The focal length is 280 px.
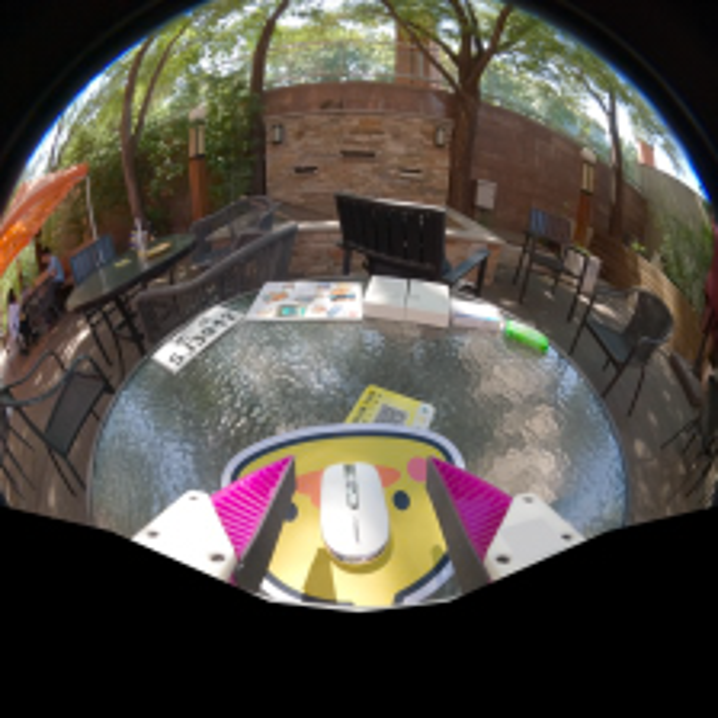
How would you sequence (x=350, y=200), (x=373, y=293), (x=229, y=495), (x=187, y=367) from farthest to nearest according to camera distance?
(x=350, y=200)
(x=373, y=293)
(x=187, y=367)
(x=229, y=495)

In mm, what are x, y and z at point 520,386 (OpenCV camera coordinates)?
(236, 41, 361)

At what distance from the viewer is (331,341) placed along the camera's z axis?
1.405ft

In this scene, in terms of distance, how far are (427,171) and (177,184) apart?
350.0 centimetres

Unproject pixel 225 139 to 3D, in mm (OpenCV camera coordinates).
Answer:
(-1596, -2615, 2241)

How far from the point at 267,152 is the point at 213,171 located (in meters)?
0.92

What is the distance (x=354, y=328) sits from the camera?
45.5cm

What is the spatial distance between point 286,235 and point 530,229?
239.0 centimetres

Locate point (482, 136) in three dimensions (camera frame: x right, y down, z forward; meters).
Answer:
(1.855, -3.347, 2.862)

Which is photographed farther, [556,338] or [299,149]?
[299,149]

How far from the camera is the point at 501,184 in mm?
3360

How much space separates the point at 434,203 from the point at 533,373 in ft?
12.98

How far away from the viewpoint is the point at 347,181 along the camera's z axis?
10.915 ft

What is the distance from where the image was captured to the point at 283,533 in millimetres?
206

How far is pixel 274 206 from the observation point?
5.167 ft

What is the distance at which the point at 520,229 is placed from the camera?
3805 millimetres

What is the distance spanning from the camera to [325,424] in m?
0.31

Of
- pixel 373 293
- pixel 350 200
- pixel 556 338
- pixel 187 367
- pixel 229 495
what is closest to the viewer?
pixel 229 495

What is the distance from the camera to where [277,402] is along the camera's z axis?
0.33 m

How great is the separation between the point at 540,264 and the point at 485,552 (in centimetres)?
249.6

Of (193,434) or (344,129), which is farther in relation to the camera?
(344,129)

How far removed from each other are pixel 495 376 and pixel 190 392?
1.411ft

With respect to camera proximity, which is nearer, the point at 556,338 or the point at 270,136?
the point at 556,338
